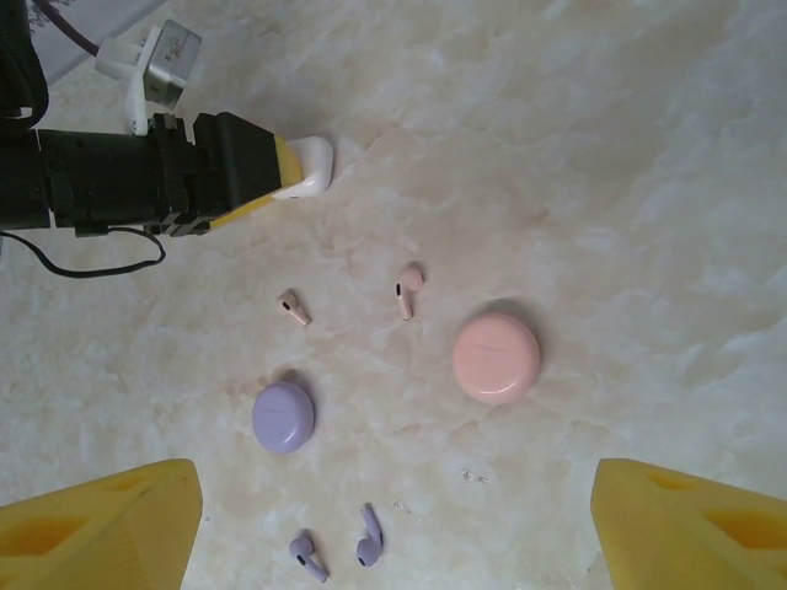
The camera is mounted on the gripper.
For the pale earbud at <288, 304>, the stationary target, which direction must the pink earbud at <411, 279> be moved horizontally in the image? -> left
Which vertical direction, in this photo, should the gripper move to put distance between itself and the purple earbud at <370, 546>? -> up
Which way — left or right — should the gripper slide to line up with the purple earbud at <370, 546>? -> left
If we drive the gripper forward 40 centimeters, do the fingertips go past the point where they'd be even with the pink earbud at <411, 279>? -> yes
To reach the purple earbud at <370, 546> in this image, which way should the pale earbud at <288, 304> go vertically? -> down
